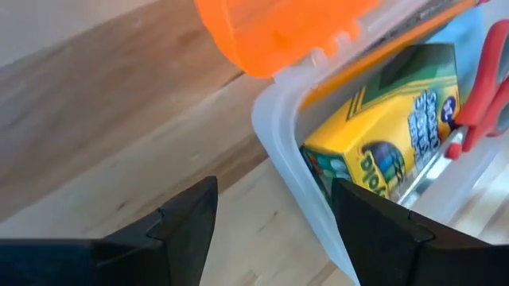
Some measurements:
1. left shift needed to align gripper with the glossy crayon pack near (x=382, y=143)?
no
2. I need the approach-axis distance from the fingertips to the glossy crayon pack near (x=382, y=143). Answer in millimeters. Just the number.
31
